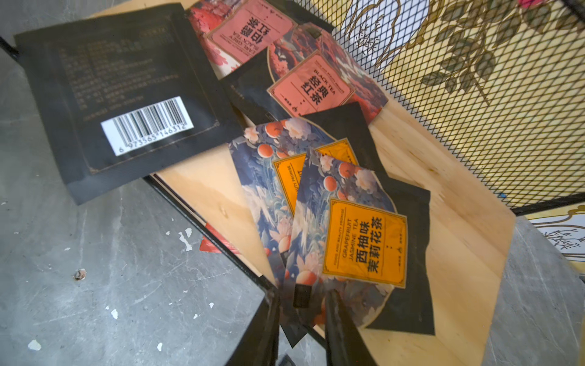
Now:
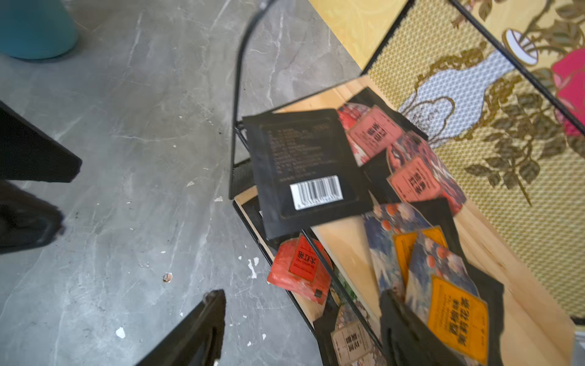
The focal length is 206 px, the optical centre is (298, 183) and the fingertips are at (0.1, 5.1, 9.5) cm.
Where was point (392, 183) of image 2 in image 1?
[276, 95]
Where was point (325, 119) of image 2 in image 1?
[162, 18]
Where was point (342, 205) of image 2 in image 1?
[192, 136]
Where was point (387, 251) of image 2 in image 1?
[267, 183]
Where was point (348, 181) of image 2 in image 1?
[199, 101]
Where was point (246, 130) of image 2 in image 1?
[25, 55]
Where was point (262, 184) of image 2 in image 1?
[55, 130]
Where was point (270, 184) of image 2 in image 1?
[69, 128]
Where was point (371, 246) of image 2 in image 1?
[244, 182]
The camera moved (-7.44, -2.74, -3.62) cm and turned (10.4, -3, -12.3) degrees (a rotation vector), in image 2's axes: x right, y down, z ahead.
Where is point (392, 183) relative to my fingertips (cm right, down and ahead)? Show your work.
In image 1: (276, 95)
Lens distortion: small
Corrected for the turn = (276, 95) rotated by (-10.4, 3, 12.3) degrees = (302, 135)
Shift in x = 302 - 392 = -90 px
Pixels from centre = 302 - 298 = 4 px
Depth = (focal length × move right - pixels from centre × move ahead) / shift = (206 × (-7.44) - 4 × (-3.62)) / (-90) = (-1532.64 - (-14.48)) / (-90) = -1518.16 / (-90) = 16.9 cm
Right of the camera = (x - centre x) × depth / focal length = (392 - 298) × 16.9 / 206 = 7.7 cm
Down from the camera = (y - centre y) × depth / focal length = (183 - 183) × 16.9 / 206 = 0.0 cm
From the fingertips = (right, down, depth) - fingertips = (7.7, 0.0, 16.9) - (0.1, 5.1, 9.5) = (7.6, -5.1, 7.4) cm
Would the fingertips close on that exact spot? no
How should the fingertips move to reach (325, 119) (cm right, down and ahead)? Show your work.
In image 1: (162, 18)
Lens distortion: small
Corrected for the turn = (162, 18) rotated by (-10.4, 3, 12.3) degrees = (221, 56)
Shift in x = 221 - 325 = -104 px
Pixels from centre = 221 - 298 = -77 px
Depth = (focal length × move right - pixels from centre × move ahead) / shift = (206 × (-7.44) - (-77) × (-3.62)) / (-104) = (-1532.64 - 278.74) / (-104) = -1811.38 / (-104) = 17.4 cm
Right of the camera ≈ 2.3 cm
Down from the camera ≈ -5.1 cm
From the fingertips = (right, down, depth) - fingertips = (2.3, -5.1, 17.4) - (0.1, 5.1, 9.5) = (2.2, -10.2, 7.9) cm
Would the fingertips close on that exact spot? no
